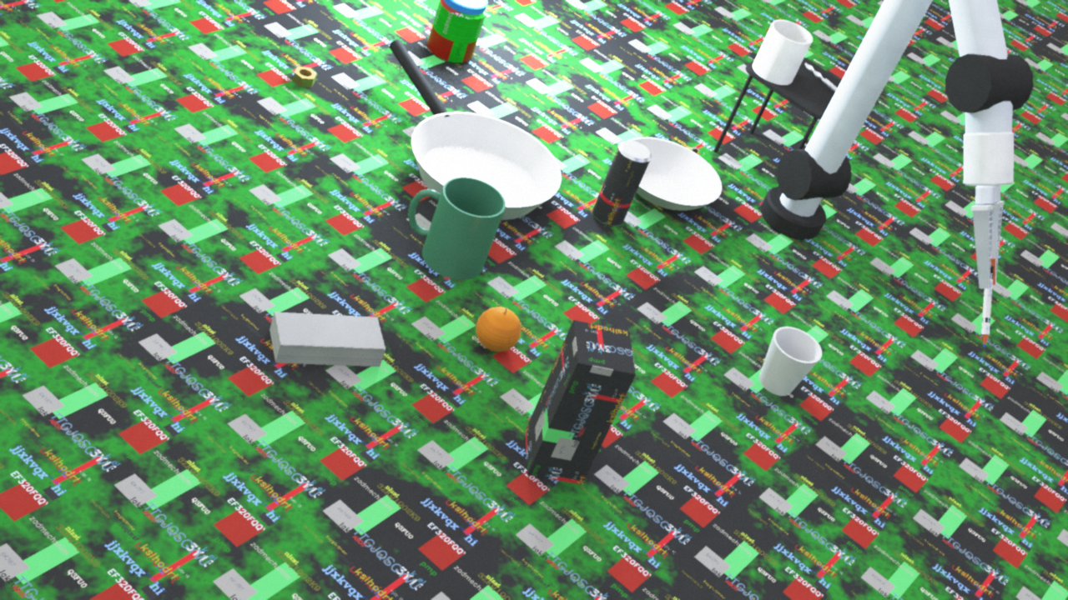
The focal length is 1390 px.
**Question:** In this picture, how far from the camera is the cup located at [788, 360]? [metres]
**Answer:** 1.94 meters

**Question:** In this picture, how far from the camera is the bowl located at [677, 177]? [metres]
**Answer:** 2.35 meters

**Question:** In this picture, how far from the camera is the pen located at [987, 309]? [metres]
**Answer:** 2.02 meters

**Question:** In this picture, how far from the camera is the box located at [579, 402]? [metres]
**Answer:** 1.64 meters

